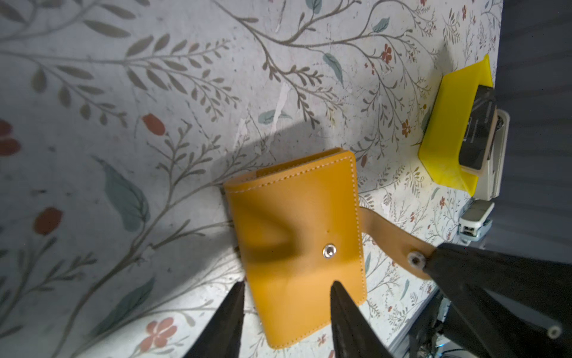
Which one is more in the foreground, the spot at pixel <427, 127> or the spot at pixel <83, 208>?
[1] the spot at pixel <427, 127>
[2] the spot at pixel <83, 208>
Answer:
[2] the spot at pixel <83, 208>
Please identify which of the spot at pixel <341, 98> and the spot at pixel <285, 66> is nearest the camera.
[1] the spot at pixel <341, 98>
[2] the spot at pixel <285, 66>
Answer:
[2] the spot at pixel <285, 66>
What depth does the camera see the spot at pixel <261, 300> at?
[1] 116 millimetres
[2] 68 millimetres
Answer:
[1] 116 millimetres
